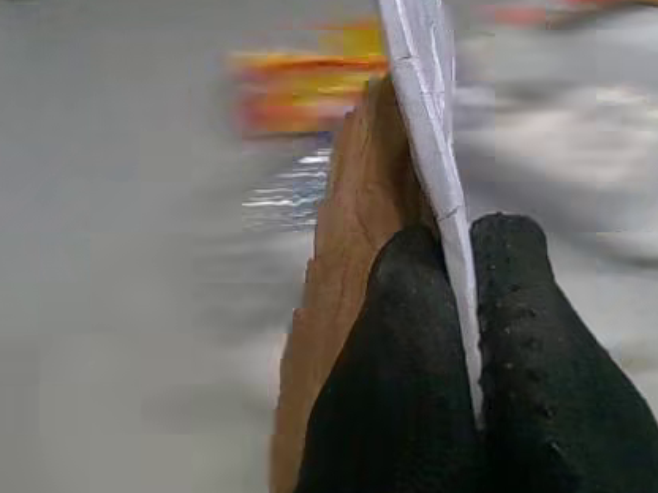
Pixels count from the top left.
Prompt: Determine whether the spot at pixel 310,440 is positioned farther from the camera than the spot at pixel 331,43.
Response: No.

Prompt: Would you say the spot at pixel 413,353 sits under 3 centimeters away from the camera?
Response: No.

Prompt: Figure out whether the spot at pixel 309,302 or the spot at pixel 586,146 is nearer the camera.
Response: That would be the spot at pixel 309,302.

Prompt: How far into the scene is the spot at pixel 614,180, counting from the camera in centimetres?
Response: 27.8 centimeters from the camera.

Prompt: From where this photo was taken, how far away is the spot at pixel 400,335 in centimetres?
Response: The depth is 6.5 centimeters.

